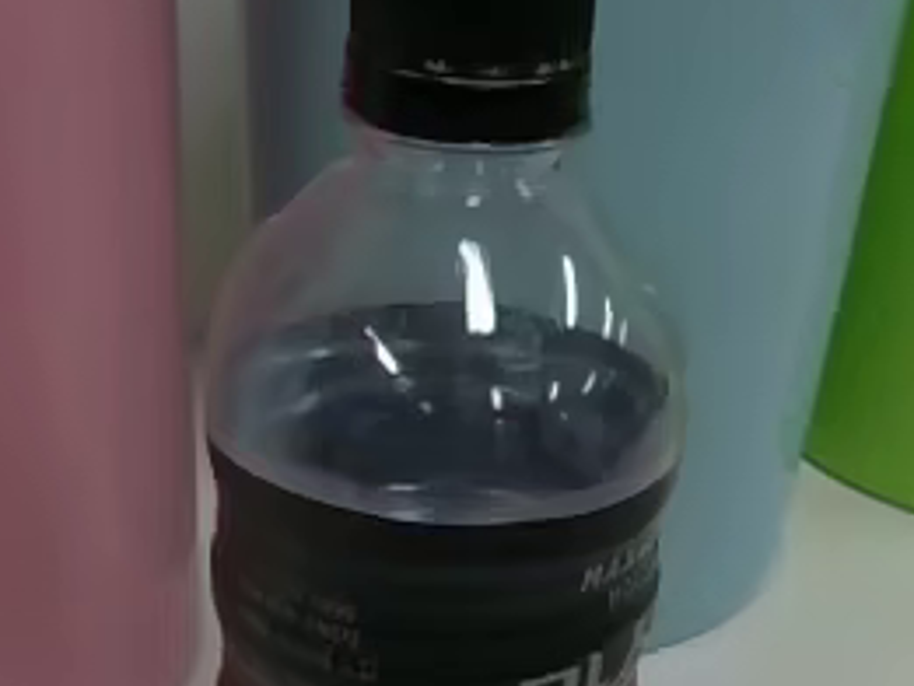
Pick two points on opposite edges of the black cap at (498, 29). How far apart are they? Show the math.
Real size: about 2.8 cm
Opposite edges: (351, 20), (588, 35)
Apparent size = sqrt((588 - 351)^2 + (35 - 20)^2) = 237 px
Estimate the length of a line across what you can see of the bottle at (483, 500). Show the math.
Real size: about 6.0 cm
Opposite edges: (218, 500), (663, 500)
Apparent size = 663 - 218 = 445 px
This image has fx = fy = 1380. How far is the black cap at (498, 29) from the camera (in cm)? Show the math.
Depth = focal length * real size / apparent size = 1380 * 2.8 / 237 = 16.3 cm
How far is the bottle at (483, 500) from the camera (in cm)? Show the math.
Depth = focal length * real size / apparent size = 1380 * 6.0 / 445 = 18.6 cm
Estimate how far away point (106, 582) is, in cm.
28.0
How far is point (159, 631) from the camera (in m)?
0.304
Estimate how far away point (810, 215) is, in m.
0.302
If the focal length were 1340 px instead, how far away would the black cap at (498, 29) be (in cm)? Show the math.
Depth = focal length * real size / apparent size = 1340 * 2.8 / 237 = 15.8 cm
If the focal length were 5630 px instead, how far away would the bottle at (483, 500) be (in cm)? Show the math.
Depth = focal length * real size / apparent size = 5630 * 6.0 / 445 = 75.9 cm
